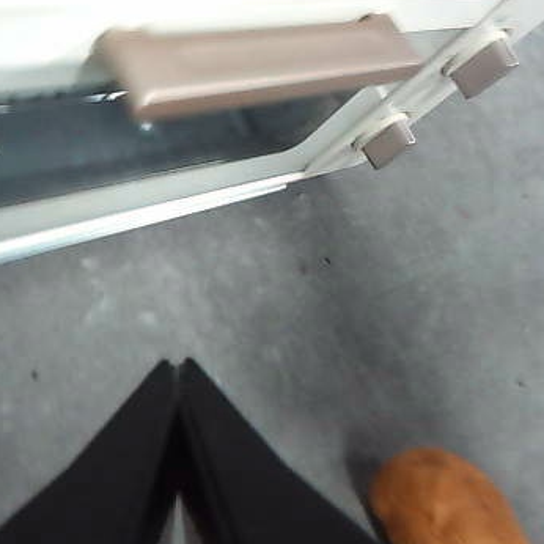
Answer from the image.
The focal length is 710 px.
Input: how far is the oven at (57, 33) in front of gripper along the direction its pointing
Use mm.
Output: 102 millimetres
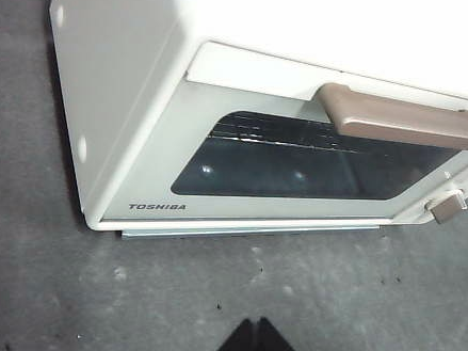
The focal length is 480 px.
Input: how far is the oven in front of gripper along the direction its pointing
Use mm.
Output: 161 millimetres
